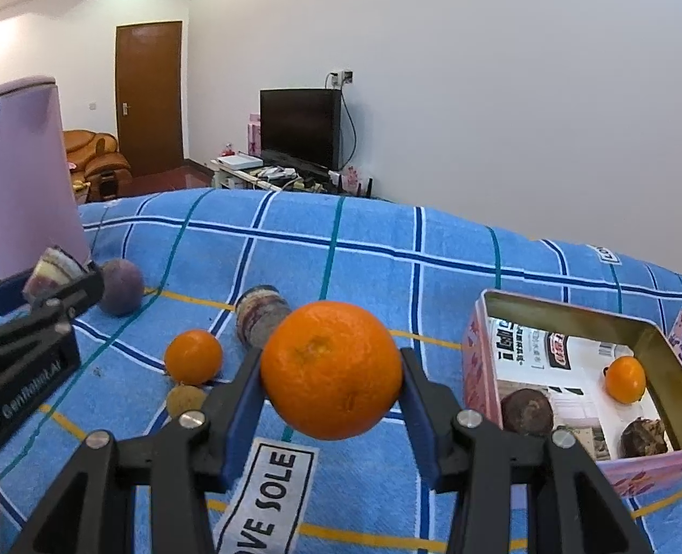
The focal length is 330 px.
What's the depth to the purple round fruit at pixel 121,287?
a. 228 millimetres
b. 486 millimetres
a
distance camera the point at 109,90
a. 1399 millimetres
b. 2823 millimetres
b
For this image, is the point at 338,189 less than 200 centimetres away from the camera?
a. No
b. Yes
b
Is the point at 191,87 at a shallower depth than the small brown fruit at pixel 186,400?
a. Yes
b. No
b
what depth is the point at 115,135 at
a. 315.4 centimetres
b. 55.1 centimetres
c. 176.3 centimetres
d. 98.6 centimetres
a
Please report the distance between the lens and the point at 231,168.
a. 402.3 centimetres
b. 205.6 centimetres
b
